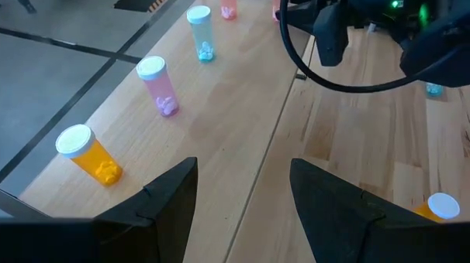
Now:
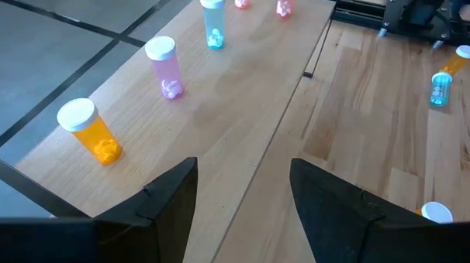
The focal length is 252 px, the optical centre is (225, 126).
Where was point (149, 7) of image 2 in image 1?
[142, 24]
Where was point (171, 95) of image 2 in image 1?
[166, 112]
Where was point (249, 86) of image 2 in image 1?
[242, 95]
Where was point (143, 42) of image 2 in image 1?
[138, 58]
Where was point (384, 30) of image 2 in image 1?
[373, 25]
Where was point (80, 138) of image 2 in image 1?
[79, 164]
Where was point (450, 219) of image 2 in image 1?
[458, 209]
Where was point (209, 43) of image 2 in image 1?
[200, 57]
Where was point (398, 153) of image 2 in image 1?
[399, 146]
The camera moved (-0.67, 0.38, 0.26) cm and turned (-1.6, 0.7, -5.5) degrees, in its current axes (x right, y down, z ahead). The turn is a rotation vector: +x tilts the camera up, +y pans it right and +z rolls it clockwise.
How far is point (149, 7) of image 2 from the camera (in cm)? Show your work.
Same point in image 1: (142, 24)
Lens distortion: small
Corrected for the turn = (142, 24) rotated by (1.6, -0.7, 5.5) degrees = (148, 8)
Disparity in x = 148 - 149 = -1 px, too small to triangulate
Depth ≈ 224.1 cm
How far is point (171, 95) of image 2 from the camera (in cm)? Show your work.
Same point in image 1: (166, 112)
Lens distortion: small
Corrected for the turn = (166, 112) rotated by (1.6, -0.7, 5.5) degrees = (165, 99)
Disparity in x = 165 - 171 = -6 px, too small to triangulate
Depth ≈ 26.0 cm
